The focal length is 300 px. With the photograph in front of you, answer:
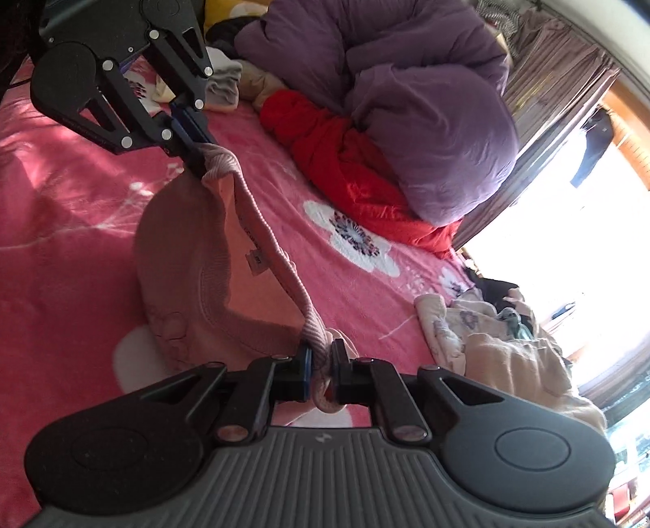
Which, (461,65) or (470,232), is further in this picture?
(470,232)

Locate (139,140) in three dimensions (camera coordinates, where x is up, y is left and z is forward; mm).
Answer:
(79, 106, 143)

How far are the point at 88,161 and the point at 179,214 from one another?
9.91 inches

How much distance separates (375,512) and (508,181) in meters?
2.204

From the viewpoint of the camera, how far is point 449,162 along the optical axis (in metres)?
0.553

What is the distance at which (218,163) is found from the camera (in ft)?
0.480

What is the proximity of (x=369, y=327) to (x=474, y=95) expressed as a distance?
20.75 inches

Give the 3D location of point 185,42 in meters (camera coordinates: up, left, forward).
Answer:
(0.156, 0.091, 0.144)

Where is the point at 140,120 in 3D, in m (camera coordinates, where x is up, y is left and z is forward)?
(0.089, 0.104, 0.137)

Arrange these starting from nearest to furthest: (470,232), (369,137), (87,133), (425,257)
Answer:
(87,133)
(369,137)
(425,257)
(470,232)

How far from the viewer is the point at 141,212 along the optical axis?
12.00 inches

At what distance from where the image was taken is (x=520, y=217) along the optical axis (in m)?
2.511

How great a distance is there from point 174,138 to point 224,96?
17.89 inches

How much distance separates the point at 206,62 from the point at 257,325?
0.179m

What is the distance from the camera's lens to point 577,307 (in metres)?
2.305

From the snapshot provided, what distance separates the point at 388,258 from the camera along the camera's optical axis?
64.6 cm

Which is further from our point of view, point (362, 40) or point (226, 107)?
point (362, 40)

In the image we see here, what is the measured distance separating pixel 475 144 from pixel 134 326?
65.9 cm

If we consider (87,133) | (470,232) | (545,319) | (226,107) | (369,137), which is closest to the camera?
(87,133)

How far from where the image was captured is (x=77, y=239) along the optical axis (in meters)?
0.231

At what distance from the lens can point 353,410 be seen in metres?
0.319

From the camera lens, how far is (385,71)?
551 mm

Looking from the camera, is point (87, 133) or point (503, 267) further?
point (503, 267)
